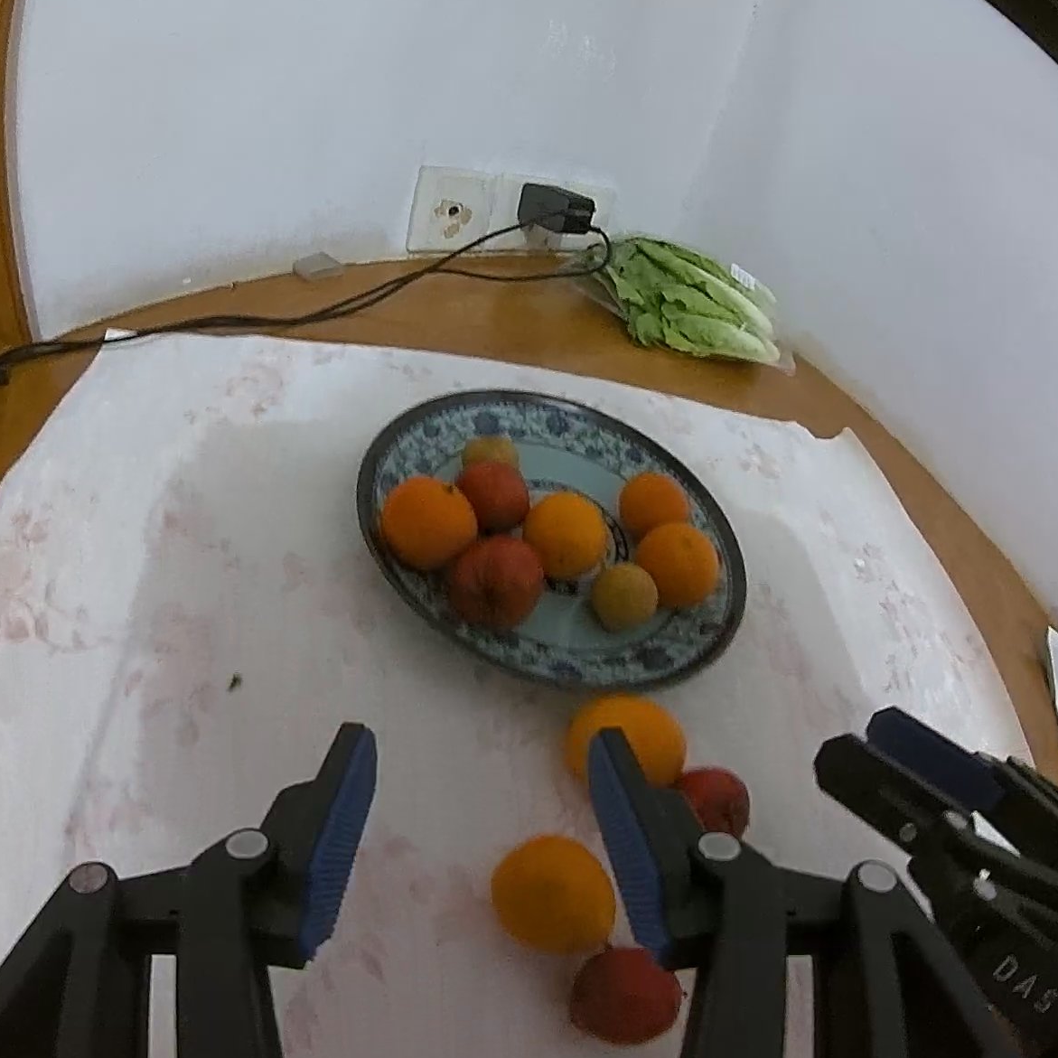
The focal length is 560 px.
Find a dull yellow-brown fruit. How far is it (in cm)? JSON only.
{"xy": [623, 593], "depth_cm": 20.2}
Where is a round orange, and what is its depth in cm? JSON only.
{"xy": [678, 556], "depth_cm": 21.1}
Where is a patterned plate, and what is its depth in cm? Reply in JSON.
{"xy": [578, 450], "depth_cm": 28.2}
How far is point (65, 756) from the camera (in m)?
0.14
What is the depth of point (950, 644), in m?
0.27
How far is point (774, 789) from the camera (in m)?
0.19
